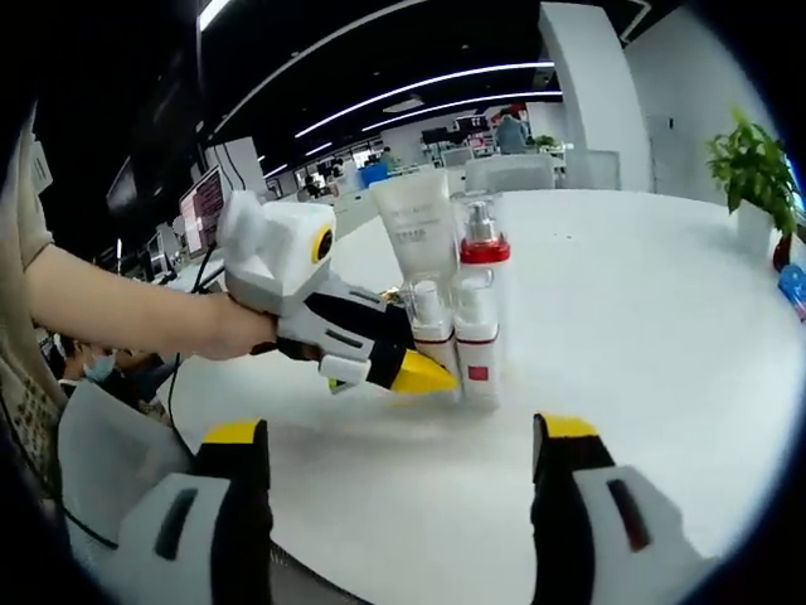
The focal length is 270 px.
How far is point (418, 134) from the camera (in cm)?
492.0
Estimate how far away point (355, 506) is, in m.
0.155
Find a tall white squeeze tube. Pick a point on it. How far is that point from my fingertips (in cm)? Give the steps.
Where the fingertips would meet: pixel (421, 409), depth ≈ 12.8 cm
Tall white squeeze tube: pixel (412, 202), depth ≈ 18.6 cm
Ahead = object depth − fingertip depth = 18.6 − 12.8 = 5.8 cm
Right of the fingertips ≈ -0.2 cm
Down from the fingertips ≈ -12.9 cm
Distance = √(ahead² + right² + down²) = √(5.8² + (-0.2)² + (-12.9)²) = 14.1 cm
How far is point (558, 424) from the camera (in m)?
0.080
